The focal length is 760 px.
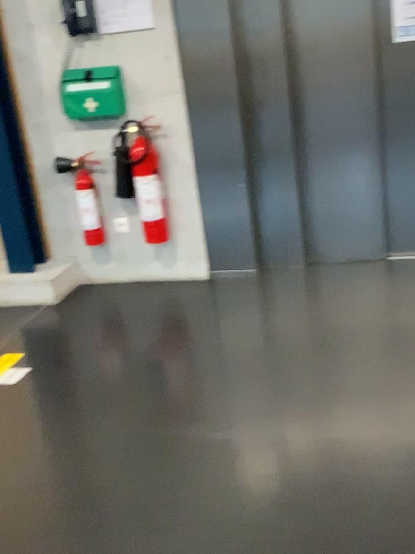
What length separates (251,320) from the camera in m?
3.58

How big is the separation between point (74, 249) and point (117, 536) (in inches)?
95.3

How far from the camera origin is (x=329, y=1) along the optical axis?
3.76 m

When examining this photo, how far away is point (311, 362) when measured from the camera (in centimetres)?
310

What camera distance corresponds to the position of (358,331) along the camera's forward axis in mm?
3316

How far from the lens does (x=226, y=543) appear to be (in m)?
2.15

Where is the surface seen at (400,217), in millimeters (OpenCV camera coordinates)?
(1069, -327, 4129)

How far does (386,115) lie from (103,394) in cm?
208

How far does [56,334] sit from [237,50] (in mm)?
1671

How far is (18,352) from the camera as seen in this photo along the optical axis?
3.58m

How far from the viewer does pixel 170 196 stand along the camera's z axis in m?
4.13

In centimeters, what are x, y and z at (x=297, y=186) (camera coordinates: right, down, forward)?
(49, -50, 411)

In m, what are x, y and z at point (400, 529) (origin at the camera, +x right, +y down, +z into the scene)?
(0.53, 0.69, 2.10)

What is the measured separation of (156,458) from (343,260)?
204 centimetres

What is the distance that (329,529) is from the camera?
7.04 ft

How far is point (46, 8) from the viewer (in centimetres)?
395
